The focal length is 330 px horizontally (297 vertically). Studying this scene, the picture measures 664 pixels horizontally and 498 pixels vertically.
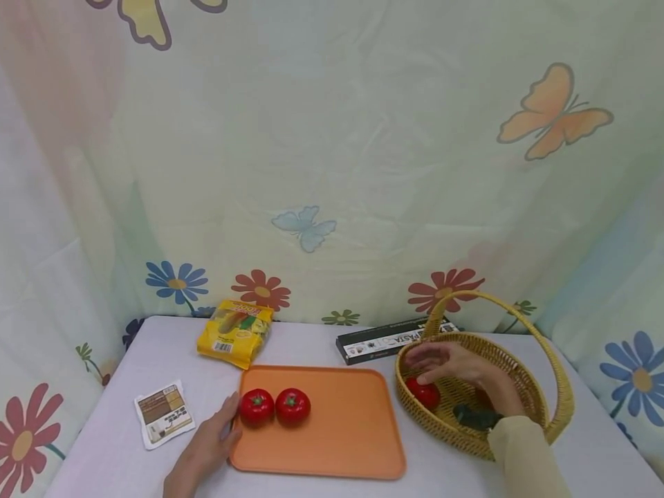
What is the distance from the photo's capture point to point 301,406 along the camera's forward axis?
0.608 meters

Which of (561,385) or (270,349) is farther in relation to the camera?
(270,349)

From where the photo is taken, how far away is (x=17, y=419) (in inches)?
16.38

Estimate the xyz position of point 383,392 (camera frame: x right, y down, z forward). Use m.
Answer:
(0.100, 0.322, 0.691)

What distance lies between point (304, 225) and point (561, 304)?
0.615 meters

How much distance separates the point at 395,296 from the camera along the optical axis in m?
0.812

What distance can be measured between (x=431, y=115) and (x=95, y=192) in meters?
0.608

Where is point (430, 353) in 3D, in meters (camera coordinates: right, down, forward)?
(0.184, 0.224, 0.677)

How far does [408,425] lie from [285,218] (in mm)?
487

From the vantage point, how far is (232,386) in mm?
664

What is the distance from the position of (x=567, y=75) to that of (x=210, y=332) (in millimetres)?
805

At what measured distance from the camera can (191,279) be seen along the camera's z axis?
2.418ft

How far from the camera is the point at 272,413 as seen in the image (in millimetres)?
615

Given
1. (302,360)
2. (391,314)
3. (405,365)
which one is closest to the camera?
(405,365)

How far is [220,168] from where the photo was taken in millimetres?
546

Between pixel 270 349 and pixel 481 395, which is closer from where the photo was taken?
pixel 481 395

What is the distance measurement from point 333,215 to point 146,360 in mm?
550

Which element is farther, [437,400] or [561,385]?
[437,400]

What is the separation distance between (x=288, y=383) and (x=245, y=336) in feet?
0.470

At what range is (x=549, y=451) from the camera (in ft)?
1.578

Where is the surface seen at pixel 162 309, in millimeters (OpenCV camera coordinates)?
(-452, 179, 815)

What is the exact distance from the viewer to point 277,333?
2.655ft

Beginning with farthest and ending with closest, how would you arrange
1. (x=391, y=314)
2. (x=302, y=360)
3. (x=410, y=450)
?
(x=391, y=314) > (x=302, y=360) > (x=410, y=450)
